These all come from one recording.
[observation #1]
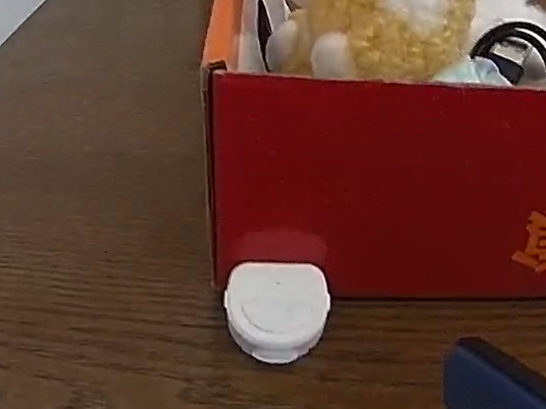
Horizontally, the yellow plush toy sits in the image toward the right.
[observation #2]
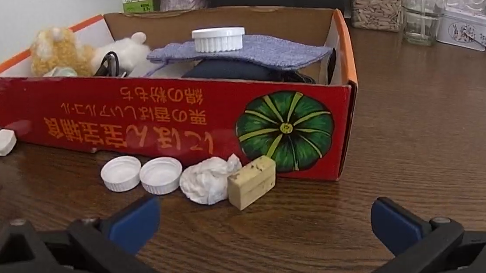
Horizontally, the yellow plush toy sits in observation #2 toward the left.
